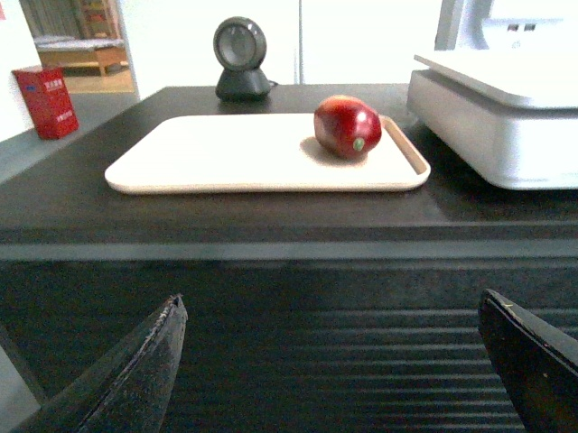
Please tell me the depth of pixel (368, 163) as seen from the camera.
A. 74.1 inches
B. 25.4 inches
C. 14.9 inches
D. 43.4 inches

C.

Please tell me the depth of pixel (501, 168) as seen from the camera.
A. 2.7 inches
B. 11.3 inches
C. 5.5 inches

B.

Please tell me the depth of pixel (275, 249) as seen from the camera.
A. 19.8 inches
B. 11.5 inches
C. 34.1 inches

B.

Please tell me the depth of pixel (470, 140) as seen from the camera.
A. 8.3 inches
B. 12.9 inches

B.

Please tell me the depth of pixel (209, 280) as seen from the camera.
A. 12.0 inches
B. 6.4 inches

A.

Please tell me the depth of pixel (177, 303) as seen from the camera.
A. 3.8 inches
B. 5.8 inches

A.

